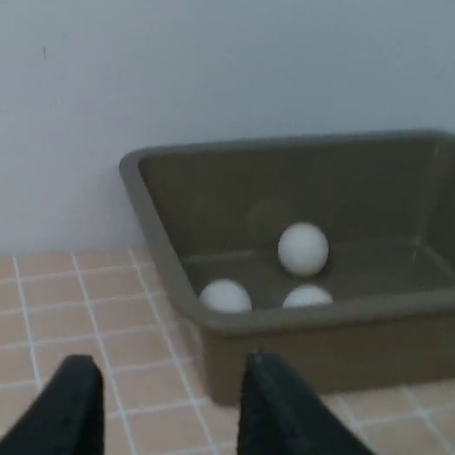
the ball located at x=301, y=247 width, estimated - 4.0 centimeters
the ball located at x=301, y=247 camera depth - 62.5 centimeters
